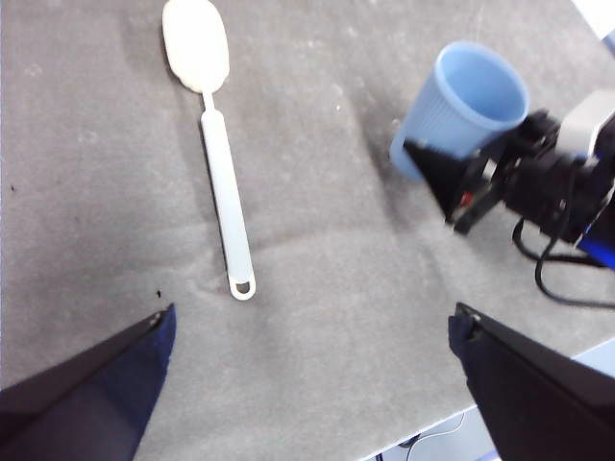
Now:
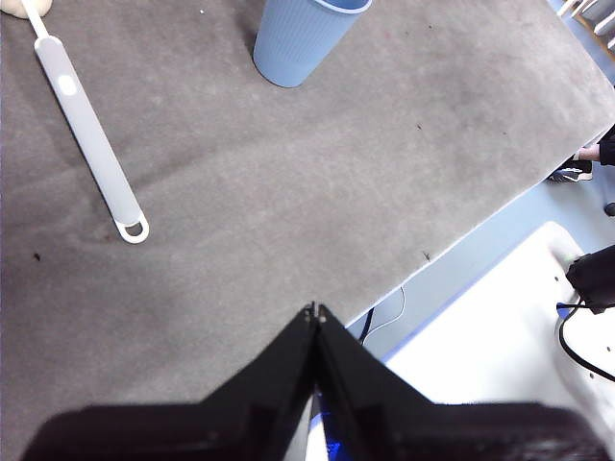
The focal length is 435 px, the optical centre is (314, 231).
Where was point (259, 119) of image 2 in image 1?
[369, 208]
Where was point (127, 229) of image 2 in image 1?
[237, 285]
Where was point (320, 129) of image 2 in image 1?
[423, 227]
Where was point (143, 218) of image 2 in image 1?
[253, 278]
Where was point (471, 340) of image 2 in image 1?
out of view
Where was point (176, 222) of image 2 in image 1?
[278, 288]
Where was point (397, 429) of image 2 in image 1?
on the gripper
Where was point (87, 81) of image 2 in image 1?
[234, 151]
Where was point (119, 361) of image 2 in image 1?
[202, 409]
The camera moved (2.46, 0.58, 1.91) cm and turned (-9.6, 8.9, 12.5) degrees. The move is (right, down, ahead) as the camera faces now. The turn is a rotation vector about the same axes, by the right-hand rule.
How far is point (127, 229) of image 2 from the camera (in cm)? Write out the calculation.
In image 1: (237, 285)
Lens distortion: small
Without the rotation = (237, 285) rotated by (9.6, -8.9, -12.5) degrees = (172, 236)
Disparity in x = 172 - 127 = 45 px
Pixels from centre = 172 - 314 = -142 px
Depth = (focal length * move right - pixels from centre * move ahead) / disparity = (435 * 2.46 - (-142) * 1.91) / 45 = (1070.1 - (-271.22)) / 45 = 1341.32 / 45 = 29.8 cm
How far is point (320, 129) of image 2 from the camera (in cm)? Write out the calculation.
In image 1: (423, 227)
Lens distortion: small
Without the rotation = (423, 227) rotated by (9.6, -8.9, -12.5) degrees = (344, 139)
Disparity in x = 344 - 320 = 24 px
Pixels from centre = 344 - 314 = 30 px
Depth = (focal length * move right - pixels from centre * move ahead) / disparity = (435 * 2.46 - 30 * 1.91) / 24 = (1070.1 - 57.3) / 24 = 1012.8 / 24 = 42.2 cm
